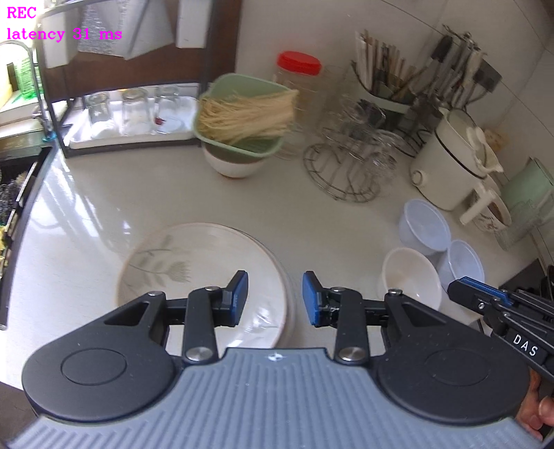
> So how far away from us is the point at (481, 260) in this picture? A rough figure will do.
48 centimeters, roughly.
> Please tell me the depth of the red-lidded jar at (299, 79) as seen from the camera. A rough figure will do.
About 45 centimeters from the camera.
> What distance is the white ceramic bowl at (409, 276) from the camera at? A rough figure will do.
The camera is 38 centimeters from the white ceramic bowl at (409, 276).
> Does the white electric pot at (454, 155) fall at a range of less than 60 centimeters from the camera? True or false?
true
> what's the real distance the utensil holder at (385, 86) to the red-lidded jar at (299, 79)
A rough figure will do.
They're about 21 centimeters apart.
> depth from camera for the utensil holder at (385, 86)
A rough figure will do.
Somewhere near 50 centimeters.
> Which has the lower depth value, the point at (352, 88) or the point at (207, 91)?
The point at (207, 91) is in front.
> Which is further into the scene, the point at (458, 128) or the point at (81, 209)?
The point at (458, 128) is more distant.
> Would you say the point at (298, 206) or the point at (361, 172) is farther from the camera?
The point at (361, 172), by depth.
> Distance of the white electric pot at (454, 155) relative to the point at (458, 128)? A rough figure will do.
Approximately 7 centimeters.
